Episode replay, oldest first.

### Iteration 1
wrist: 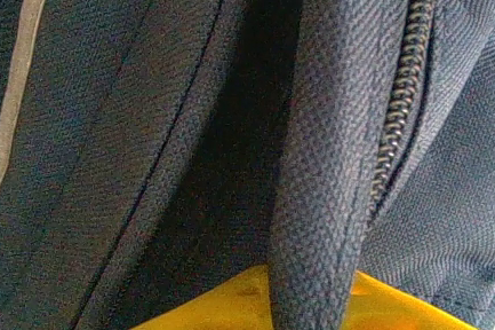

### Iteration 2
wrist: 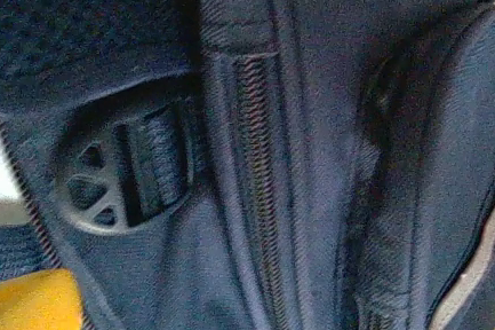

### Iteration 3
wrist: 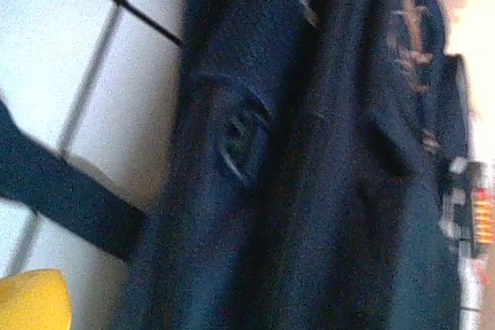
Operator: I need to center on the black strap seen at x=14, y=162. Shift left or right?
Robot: Confirmed: left.
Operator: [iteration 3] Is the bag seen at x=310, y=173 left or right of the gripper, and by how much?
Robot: 0.9 cm right, more or less.
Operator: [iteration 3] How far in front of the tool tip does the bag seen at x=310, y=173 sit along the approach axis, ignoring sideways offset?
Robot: It's 10.5 cm.
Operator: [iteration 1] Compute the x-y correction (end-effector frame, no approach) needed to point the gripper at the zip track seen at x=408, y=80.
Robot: Adjust 1.7 cm right and 4.9 cm up.
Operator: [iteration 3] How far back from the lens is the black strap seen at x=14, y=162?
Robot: It's roughly 17.8 cm from the lens.
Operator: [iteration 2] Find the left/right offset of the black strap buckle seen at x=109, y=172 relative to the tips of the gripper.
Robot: Around 4.1 cm left.
